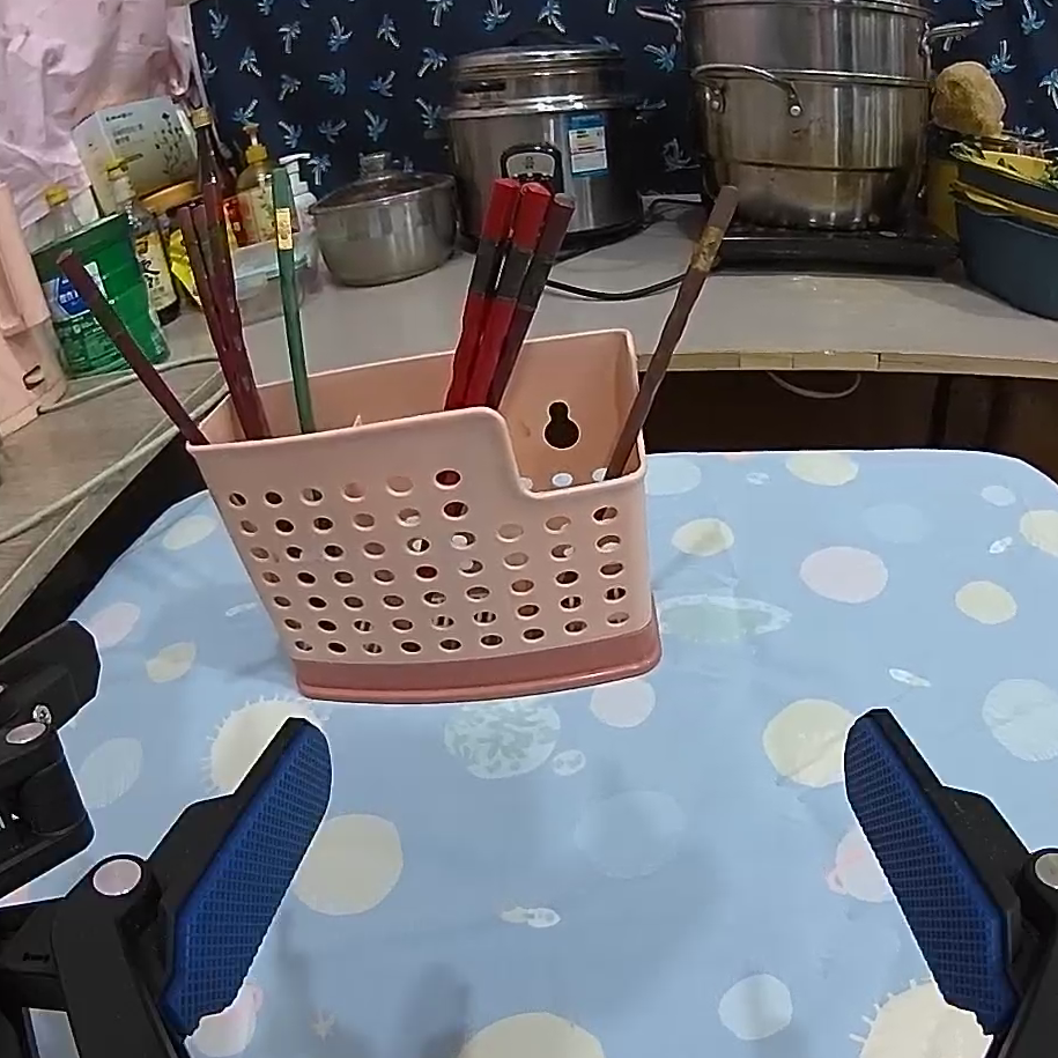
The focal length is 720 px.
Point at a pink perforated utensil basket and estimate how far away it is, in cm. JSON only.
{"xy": [422, 554], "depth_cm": 28.4}
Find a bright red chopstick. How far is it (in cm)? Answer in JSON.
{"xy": [531, 209], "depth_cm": 20.8}
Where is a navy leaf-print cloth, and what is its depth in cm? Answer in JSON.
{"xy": [332, 47], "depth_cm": 90.2}
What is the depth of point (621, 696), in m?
0.324
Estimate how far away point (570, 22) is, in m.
0.858
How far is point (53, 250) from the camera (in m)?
0.544
